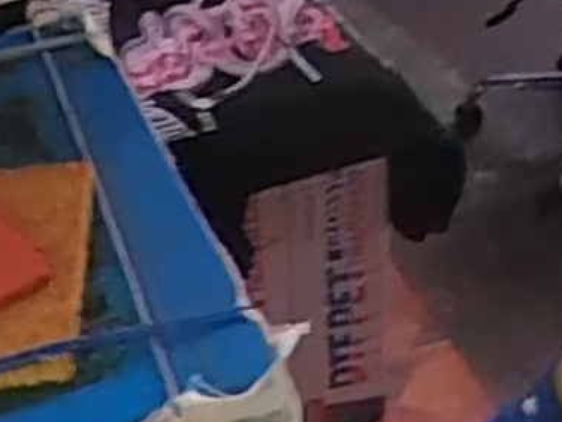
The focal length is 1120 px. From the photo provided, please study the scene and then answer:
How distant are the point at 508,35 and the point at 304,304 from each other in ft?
4.142

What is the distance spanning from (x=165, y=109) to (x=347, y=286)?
0.432 metres

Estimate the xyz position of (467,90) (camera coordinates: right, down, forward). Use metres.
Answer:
(0.431, -0.279, 2.600)

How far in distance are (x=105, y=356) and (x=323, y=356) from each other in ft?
3.962

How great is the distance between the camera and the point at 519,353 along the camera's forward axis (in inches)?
76.69

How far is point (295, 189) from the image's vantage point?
1.478m

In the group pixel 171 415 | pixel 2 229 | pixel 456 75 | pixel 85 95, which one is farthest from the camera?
pixel 456 75

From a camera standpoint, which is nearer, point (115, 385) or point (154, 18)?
point (115, 385)

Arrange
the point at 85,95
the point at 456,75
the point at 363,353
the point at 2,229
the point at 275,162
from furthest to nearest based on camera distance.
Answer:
1. the point at 456,75
2. the point at 363,353
3. the point at 275,162
4. the point at 85,95
5. the point at 2,229

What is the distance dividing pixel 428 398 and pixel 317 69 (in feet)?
2.210

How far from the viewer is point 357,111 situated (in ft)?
4.794

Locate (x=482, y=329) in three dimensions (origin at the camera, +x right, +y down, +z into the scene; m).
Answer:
(0.345, 0.204, 1.918)

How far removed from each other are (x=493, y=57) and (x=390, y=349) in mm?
1031

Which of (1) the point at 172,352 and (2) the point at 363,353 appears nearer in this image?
(1) the point at 172,352

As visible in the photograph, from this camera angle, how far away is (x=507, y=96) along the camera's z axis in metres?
2.642

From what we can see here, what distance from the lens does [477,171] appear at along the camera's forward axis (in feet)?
8.630

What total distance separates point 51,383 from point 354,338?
1249 mm

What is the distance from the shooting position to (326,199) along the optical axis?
1.529 m

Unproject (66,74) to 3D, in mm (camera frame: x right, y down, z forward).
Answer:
(-149, -95, 775)

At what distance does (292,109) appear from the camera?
4.745ft

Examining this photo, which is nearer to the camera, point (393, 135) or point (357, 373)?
point (393, 135)

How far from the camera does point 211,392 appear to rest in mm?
519

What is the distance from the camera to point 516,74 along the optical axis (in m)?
2.642
